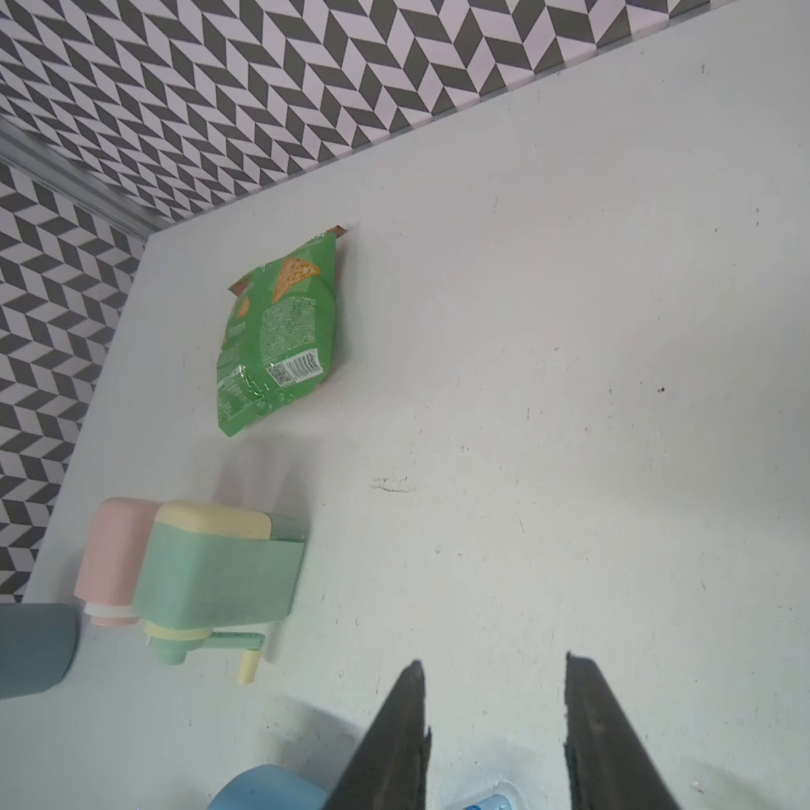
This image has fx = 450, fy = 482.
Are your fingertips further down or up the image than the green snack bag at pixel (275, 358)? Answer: down
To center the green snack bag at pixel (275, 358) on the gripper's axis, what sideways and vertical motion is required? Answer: left: 14.2 centimetres, then down: 2.3 centimetres
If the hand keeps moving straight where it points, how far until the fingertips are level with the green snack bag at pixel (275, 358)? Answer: 25.4 centimetres
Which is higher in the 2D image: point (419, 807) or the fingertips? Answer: the fingertips
